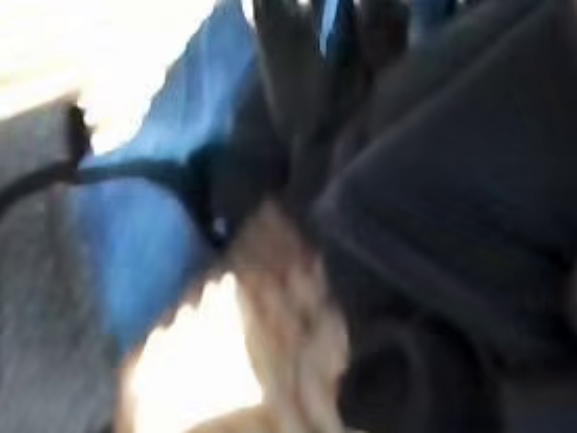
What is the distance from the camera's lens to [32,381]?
0.135m

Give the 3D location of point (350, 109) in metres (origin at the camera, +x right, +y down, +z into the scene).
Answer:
(0.012, -0.020, 0.122)

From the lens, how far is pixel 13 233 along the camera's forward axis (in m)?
0.147

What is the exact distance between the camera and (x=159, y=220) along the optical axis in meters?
0.141

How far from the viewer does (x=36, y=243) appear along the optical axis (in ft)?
0.478

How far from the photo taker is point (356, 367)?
107 millimetres

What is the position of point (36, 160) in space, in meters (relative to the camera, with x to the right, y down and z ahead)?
(-0.053, -0.012, 0.151)

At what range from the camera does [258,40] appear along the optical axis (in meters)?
0.119

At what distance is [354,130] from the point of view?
4.48 inches

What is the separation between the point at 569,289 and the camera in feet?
0.308

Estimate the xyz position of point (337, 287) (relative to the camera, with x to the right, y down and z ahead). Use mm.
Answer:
(8, 12, 109)

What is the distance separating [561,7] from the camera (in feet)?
0.283

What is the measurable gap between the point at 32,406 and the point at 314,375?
0.053m
